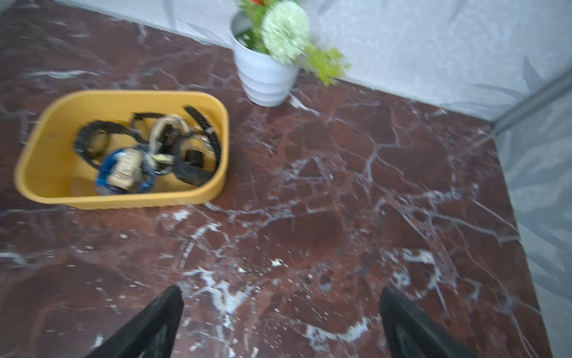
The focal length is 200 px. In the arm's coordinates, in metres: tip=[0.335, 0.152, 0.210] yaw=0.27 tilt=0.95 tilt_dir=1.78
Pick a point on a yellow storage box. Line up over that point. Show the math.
Yellow storage box: pixel (54, 178)
Going straight down, the gripper lands at: (266, 293)
Gap right in the picture ≈ -0.298 m
Gap up in the picture ≈ 0.127 m
Picture right, in the arm's axes = (cos(yaw), sin(yaw)) = (cos(0.27), sin(0.27)) = (0.964, 0.267)
Picture up, in the arm's axes = (-sin(yaw), cos(yaw)) = (-0.267, 0.964)
Move = gap right × picture right + gap up × picture up = -0.298 × (0.964, 0.267) + 0.127 × (-0.267, 0.964) = (-0.321, 0.043) m
Target = tip + move = (0.335, 0.152) + (-0.321, 0.043) = (0.014, 0.195) m
Length of the move = √((-0.321)² + 0.043²) = 0.324 m
Lined up to begin with (within 0.02 m)? 0.324 ≥ 0.02, so no
